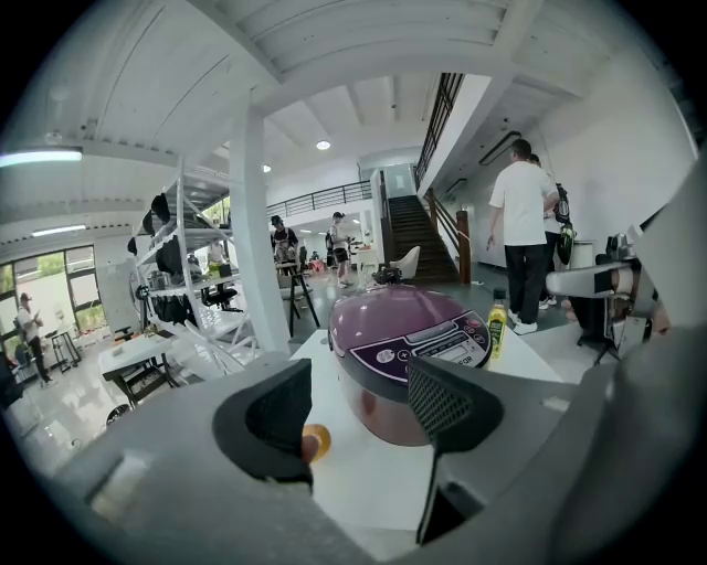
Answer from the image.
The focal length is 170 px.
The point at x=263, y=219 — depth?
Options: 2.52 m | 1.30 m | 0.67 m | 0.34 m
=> 1.30 m
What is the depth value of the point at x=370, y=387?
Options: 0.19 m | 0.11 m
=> 0.19 m
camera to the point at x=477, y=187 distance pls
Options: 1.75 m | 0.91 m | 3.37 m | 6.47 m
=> 3.37 m
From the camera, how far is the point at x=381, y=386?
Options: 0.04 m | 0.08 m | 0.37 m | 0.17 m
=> 0.17 m
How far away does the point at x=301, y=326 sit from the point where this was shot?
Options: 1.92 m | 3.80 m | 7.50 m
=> 1.92 m
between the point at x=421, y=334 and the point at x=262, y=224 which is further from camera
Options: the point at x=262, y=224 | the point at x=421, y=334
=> the point at x=262, y=224
